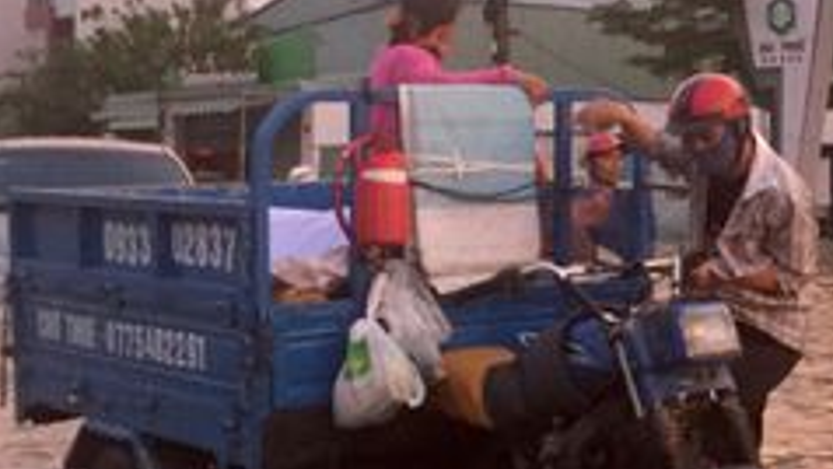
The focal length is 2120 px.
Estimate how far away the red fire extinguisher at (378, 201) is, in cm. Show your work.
Edge pixels: (381, 147), (381, 257)
Real span ≈ 33.5 cm
Apparent span = 257 − 147 = 110 px
Distance = focal length × real span ÷ apparent span = 2120 × 33.5 ÷ 110 = 645.6 cm
